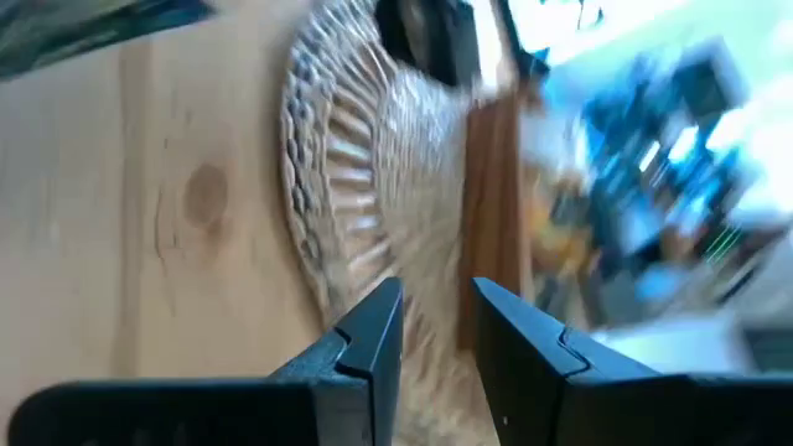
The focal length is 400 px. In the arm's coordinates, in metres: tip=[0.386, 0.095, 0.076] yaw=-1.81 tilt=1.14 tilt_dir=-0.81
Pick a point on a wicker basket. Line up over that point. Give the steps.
Wicker basket: pixel (353, 186)
Going straight down, the gripper lands at: (263, 341)
Offset right in the picture ≈ 0.040 m
Offset up in the picture ≈ 0.095 m
Picture right, in the arm's axes = (cos(yaw), sin(yaw)) = (cos(-1.81), sin(-1.81)) = (-0.237, -0.972)
Picture up, in the arm's axes = (-sin(yaw), cos(yaw)) = (0.972, -0.237)
Move = offset right * picture right + offset up * picture up = 0.040 * (-0.237, -0.972) + 0.095 * (0.972, -0.237) = (0.083, -0.061) m
New position = tip + move = (0.386, 0.095) + (0.083, -0.061) = (0.469, 0.034) m
Distance to move = sqrt(0.083^2 + (-0.061)^2) = 0.103 m
Lined up before the move (within 0.02 m)? 0.103 >= 0.02, so no
